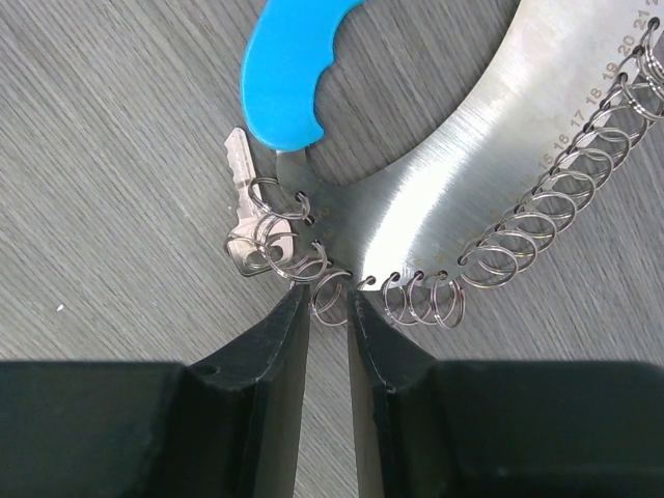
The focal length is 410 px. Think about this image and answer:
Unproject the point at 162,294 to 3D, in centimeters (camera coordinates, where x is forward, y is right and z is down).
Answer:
(15.9, -6.7, 1.8)

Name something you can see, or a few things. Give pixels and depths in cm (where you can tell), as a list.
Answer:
- silver key [242,192]: 14.9 cm
- keyring [415,208]
- blue tag [296,73]: 13.6 cm

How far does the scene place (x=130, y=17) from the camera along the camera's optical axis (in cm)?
13.0

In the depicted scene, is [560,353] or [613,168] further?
[560,353]

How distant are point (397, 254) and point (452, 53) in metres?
0.076

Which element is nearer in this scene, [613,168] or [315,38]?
[315,38]

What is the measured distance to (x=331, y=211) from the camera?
155 mm

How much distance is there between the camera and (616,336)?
185mm

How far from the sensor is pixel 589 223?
16.7 centimetres

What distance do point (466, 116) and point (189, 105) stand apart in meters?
0.099

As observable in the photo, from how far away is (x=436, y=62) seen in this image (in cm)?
14.3

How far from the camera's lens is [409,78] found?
0.144 metres

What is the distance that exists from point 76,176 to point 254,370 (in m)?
0.114

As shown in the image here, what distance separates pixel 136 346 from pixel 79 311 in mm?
25

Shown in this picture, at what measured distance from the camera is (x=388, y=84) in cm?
14.4

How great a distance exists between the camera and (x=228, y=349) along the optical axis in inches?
3.47

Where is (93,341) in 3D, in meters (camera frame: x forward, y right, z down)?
(0.162, -0.097, 0.038)

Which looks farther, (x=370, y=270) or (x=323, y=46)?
(x=370, y=270)
